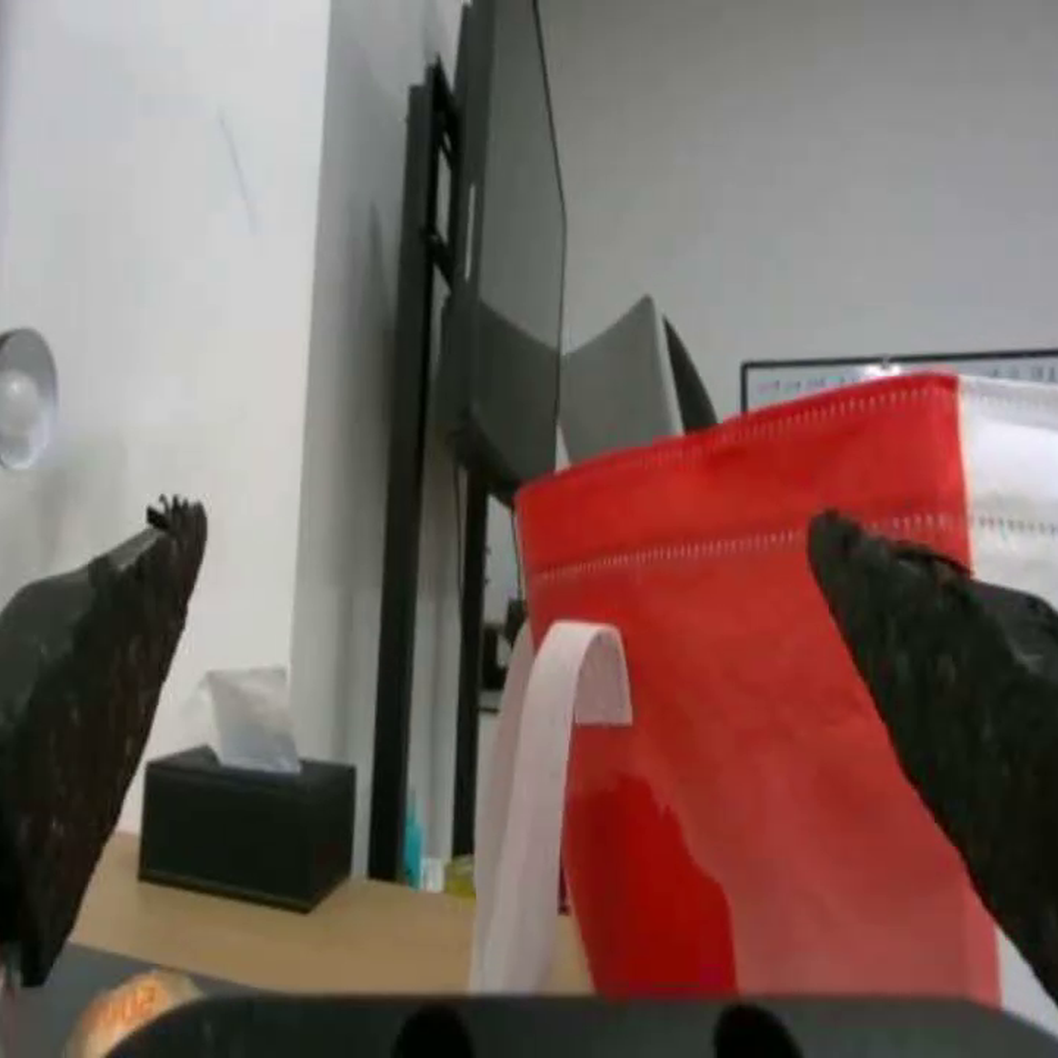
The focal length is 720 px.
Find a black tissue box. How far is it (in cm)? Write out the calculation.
Location: (228, 832)
Edges: (143, 814), (351, 841)
Apparent size = √((351 − 143)² + (841 − 814)²) = 210 px
Physical size ≈ 22.4 cm
Depth = focal length × physical size ÷ apparent size = 720 × 22.4 ÷ 210 = 76.8 cm
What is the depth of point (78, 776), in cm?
8.3
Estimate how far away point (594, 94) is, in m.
2.964
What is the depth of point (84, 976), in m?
0.566
